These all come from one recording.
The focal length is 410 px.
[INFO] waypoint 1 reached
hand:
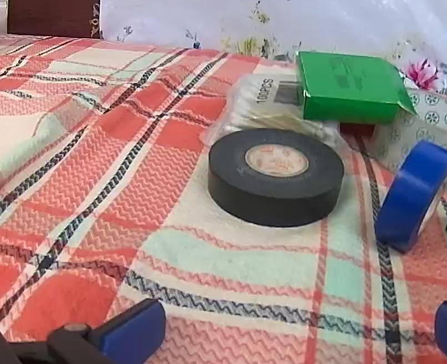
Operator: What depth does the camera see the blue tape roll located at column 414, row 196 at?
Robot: 16.1 centimeters
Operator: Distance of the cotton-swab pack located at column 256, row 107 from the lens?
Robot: 25.7 centimeters
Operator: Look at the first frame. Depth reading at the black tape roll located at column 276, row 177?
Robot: 20.6 centimeters
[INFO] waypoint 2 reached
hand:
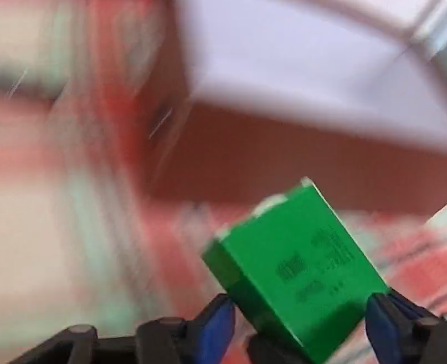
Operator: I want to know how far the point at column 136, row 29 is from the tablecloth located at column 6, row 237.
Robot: 23.2 centimeters
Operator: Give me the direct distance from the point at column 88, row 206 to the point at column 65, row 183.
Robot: 2.0 centimeters
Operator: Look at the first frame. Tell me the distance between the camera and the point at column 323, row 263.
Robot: 17.2 centimeters
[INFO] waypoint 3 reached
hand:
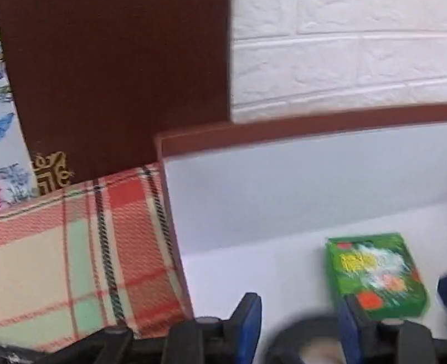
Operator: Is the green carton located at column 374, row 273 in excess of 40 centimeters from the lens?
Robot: nope
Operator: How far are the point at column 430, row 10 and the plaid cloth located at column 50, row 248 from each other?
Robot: 50.4 centimeters
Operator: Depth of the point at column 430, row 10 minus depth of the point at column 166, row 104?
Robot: 8.3 centimeters
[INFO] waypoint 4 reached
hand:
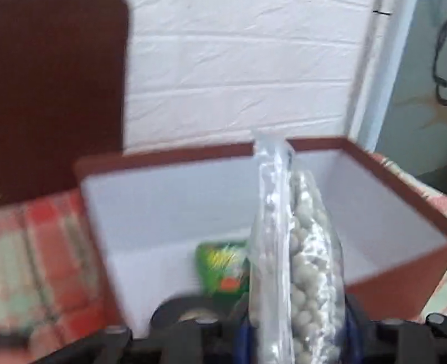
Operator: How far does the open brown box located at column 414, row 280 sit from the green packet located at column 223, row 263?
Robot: 16.1 centimeters
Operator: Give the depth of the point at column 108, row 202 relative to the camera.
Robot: 33.5 centimeters
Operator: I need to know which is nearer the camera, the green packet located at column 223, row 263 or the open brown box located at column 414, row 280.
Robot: the open brown box
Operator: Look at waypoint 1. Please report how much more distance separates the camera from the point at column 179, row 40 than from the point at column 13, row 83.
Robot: 15.4 centimeters
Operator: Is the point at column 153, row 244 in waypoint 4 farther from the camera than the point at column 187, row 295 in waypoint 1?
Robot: yep
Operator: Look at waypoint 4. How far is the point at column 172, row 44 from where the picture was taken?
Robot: 49.3 centimeters
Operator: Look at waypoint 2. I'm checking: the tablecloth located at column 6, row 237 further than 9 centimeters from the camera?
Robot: yep
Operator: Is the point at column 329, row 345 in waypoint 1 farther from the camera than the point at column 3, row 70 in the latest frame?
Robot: nope
